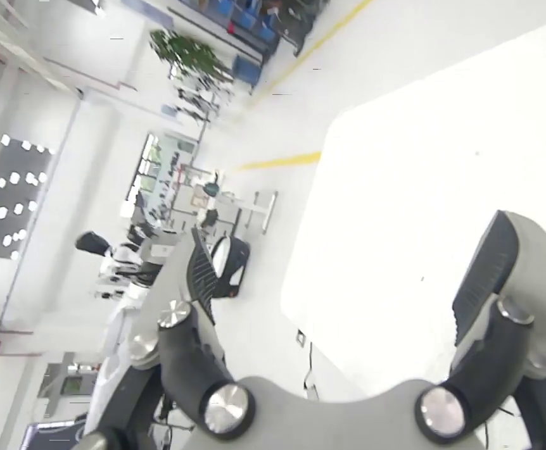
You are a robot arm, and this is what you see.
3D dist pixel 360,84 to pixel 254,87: 3.797 m
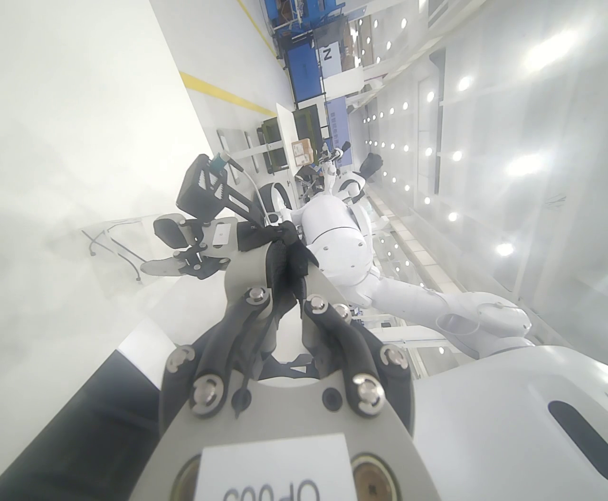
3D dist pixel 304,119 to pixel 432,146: 4.392 m
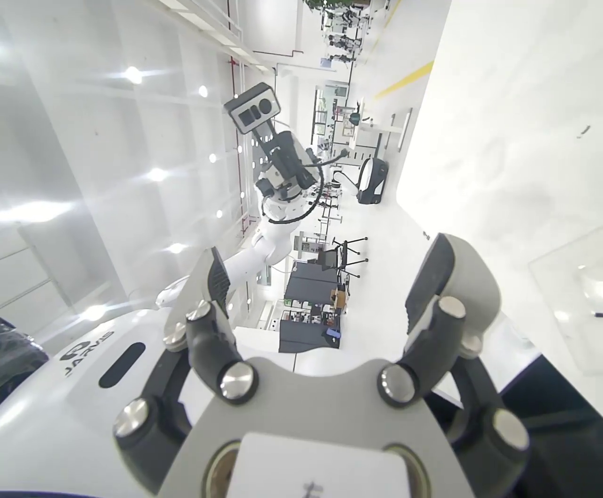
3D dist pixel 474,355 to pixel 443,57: 0.684 m
